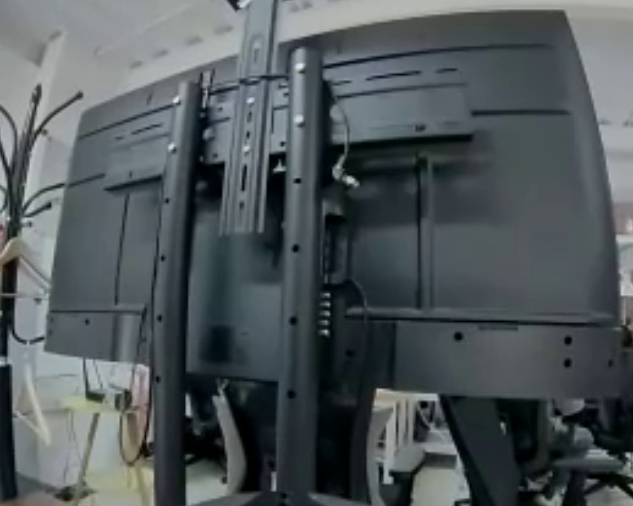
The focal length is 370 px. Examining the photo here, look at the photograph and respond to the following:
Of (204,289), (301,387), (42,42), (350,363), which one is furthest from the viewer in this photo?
(42,42)

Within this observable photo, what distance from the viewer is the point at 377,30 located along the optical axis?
2.268 feet

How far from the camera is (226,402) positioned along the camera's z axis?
3.565 feet

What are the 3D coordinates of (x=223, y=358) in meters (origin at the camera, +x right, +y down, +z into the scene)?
(-0.148, 0.165, 0.555)

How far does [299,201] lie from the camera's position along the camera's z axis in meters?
0.47

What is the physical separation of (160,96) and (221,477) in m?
2.39

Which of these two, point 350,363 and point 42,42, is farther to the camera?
point 42,42

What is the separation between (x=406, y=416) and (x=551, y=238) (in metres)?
2.58

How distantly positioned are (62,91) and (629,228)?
4.09 metres

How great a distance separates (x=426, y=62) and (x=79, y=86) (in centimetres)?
241.3

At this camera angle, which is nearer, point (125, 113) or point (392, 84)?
point (392, 84)

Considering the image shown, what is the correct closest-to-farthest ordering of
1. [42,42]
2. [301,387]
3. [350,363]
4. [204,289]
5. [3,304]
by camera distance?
[301,387], [350,363], [204,289], [3,304], [42,42]

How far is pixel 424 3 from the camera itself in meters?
1.88

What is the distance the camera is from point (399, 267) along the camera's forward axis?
54.3 centimetres

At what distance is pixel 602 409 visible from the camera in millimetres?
1825

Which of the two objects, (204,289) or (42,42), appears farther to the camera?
(42,42)

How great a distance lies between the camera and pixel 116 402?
1.39 meters

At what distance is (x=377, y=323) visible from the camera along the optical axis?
0.52 meters

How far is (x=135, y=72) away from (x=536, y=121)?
279.6 cm

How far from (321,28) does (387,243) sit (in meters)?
1.96

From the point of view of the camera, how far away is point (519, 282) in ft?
1.59

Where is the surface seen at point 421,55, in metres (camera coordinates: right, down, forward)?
(0.188, -0.358, 0.639)

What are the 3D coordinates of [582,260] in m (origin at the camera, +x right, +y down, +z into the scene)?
(0.375, -0.003, 0.467)
